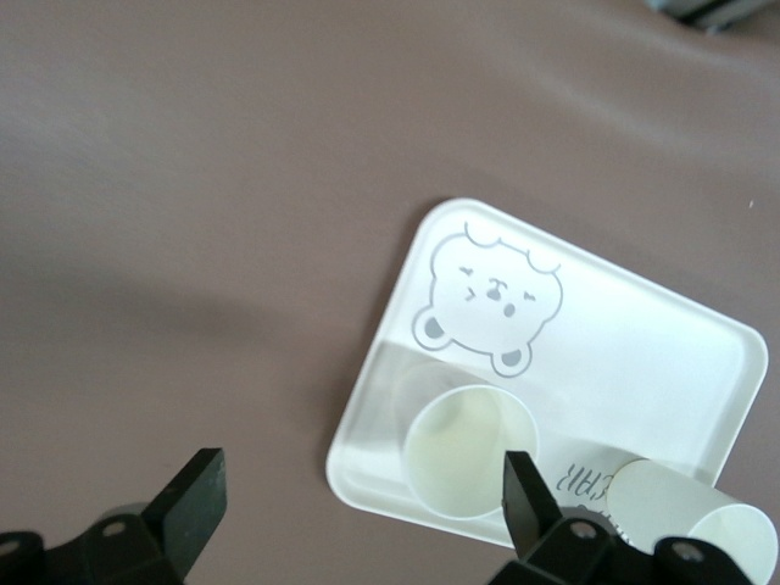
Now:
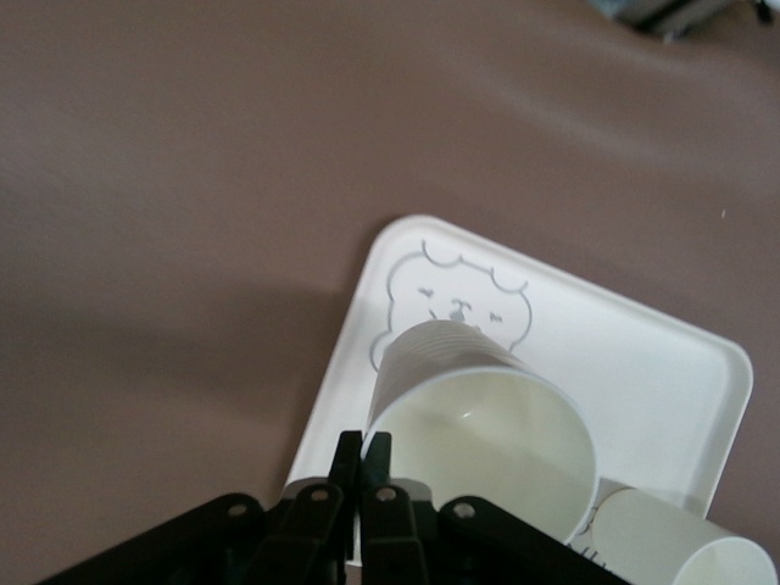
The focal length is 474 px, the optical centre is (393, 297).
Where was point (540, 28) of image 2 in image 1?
[587, 19]
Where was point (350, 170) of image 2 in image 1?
[401, 153]
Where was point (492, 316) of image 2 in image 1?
[526, 295]
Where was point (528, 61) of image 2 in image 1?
[573, 52]
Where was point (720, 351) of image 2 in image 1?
[739, 336]
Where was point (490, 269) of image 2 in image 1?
[527, 251]
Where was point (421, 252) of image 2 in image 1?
[463, 233]
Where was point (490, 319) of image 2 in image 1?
[524, 298]
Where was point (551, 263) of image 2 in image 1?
[584, 247]
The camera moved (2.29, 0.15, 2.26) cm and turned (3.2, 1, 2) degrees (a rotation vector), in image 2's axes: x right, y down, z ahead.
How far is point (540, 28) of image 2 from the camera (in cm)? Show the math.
Match in image 1: (587, 19)
Lens distortion: small
With the camera's turn undone = (587, 19) rotated by (-3.2, -1, -2) degrees = (563, 49)
Disparity in x = 563 - 540 = 23 px
Pixels from centre = 563 - 393 = 170 px
Depth = (focal length × move right - pixels from centre × move ahead) / disparity = (474 × 2.29 - 170 × 2.26) / 23 = (1085.46 - 384.2) / 23 = 701.26 / 23 = 30.5 cm
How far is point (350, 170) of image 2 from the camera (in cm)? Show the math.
Match in image 1: (401, 153)
Lens distortion: small
With the camera's turn undone = (401, 153) rotated by (-3.2, -1, -2) degrees = (388, 181)
Disparity in x = 388 - 350 = 38 px
Pixels from centre = 388 - 393 = -5 px
Depth = (focal length × move right - pixels from centre × move ahead) / disparity = (474 × 2.29 - (-5) × 2.26) / 38 = (1085.46 - (-11.3)) / 38 = 1096.76 / 38 = 28.9 cm
